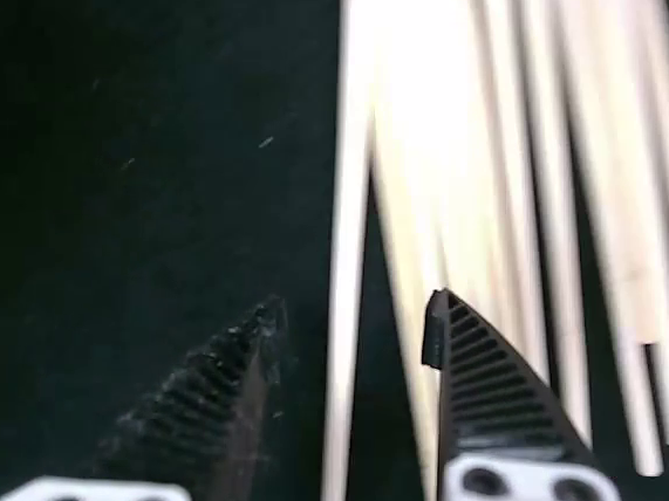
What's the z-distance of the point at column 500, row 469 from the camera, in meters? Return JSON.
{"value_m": 0.077}

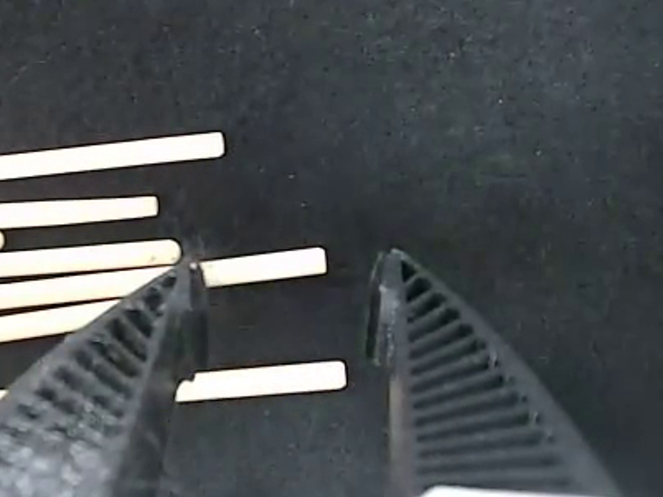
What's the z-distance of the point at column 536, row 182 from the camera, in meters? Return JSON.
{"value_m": 0.166}

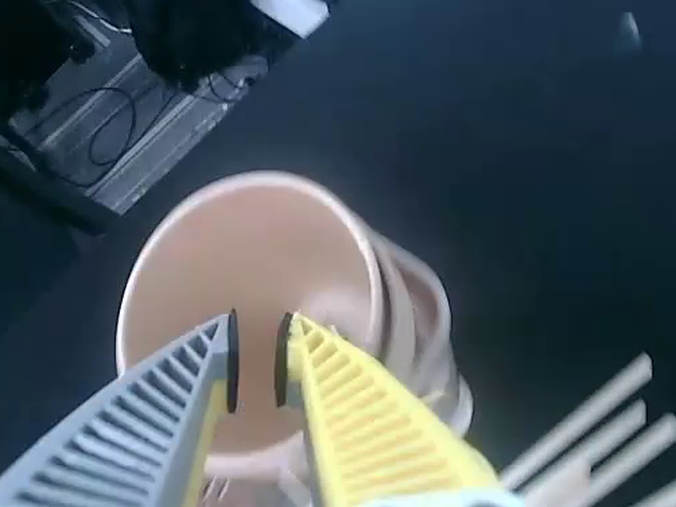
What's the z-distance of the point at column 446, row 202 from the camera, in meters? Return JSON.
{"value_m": 0.377}

